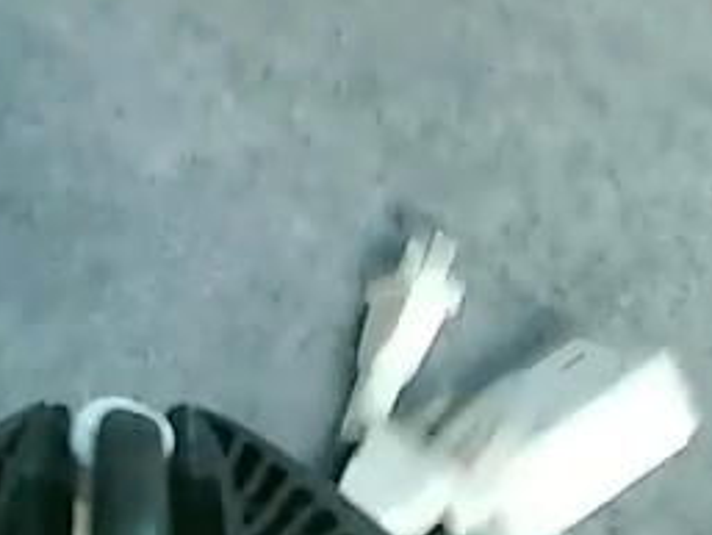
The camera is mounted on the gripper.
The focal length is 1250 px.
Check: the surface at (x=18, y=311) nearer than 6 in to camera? no
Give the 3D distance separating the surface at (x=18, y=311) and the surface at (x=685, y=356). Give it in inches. Approximately 6.4 in.
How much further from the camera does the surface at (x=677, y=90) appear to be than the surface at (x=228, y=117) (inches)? Depth difference is 1.8 in.
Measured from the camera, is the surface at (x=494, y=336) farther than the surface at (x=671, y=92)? no
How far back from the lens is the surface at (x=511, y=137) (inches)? Somewhere near 13.0 in.
